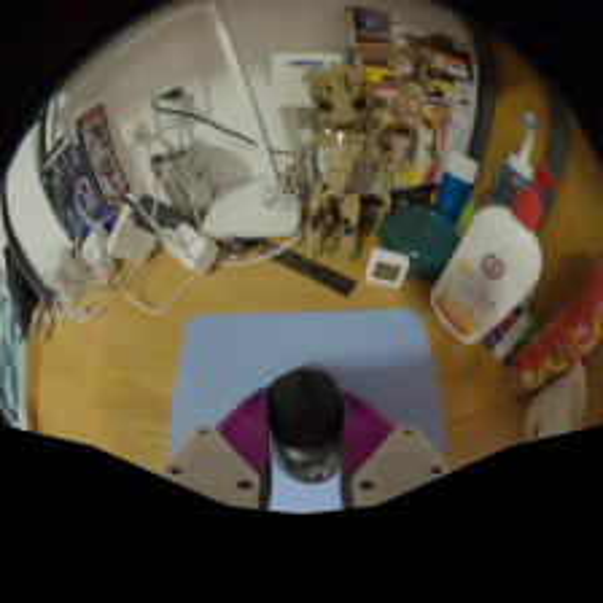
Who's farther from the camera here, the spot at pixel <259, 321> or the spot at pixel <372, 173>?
the spot at pixel <372, 173>

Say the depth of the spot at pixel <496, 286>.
0.146 m

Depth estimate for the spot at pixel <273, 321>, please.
0.246 m

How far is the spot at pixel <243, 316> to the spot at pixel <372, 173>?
0.269 m

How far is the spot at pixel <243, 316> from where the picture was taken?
0.251 m

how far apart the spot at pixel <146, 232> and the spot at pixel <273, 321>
0.238 m

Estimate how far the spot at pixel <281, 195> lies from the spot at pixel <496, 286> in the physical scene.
0.287 m

